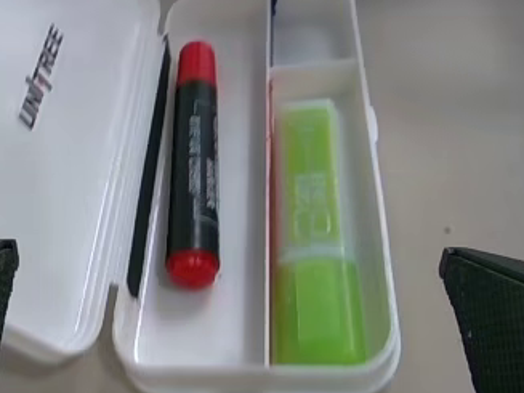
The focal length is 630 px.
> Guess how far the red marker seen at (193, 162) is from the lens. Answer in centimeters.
~25.1 centimeters.
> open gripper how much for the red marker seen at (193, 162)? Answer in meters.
~0.018 meters.
